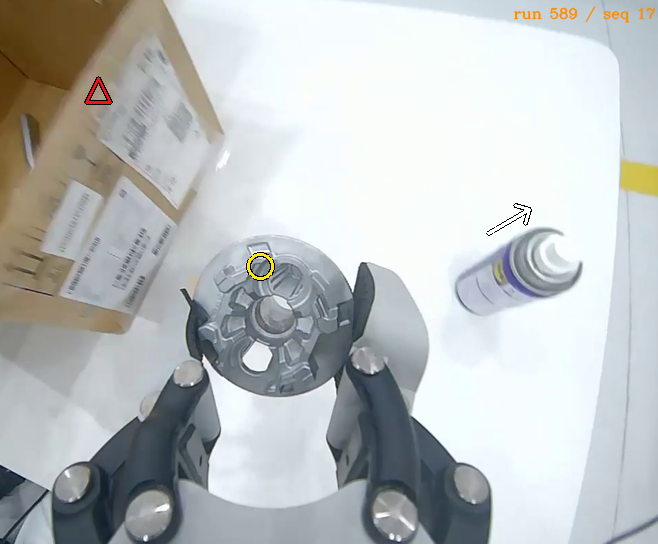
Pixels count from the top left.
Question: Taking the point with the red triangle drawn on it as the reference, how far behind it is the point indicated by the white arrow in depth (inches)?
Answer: 5.8

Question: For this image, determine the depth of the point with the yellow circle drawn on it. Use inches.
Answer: 4.6

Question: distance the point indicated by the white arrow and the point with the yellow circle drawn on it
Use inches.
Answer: 11.9

